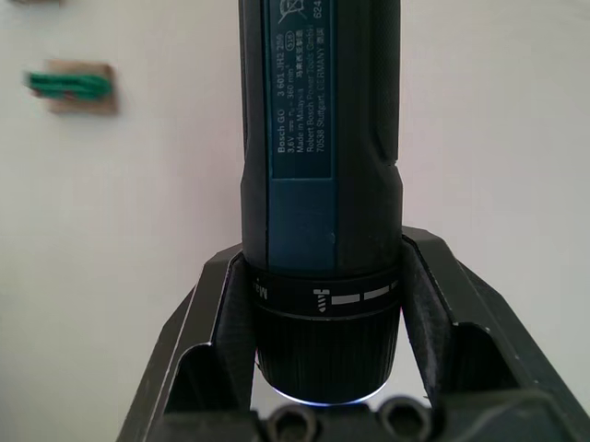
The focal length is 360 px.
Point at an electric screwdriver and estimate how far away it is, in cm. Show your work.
Pixel: (323, 183)
Opposite edges: (241, 202), (401, 201)
Apparent span = √((401 - 241)² + (202 - 201)²) = 160 px
Real span ≈ 3.5 cm
Depth = focal length · real span / apparent span = 360 · 3.5 / 160 = 7.9 cm
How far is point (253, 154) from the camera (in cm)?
7.6
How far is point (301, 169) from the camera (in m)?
0.072
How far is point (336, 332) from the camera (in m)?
0.079
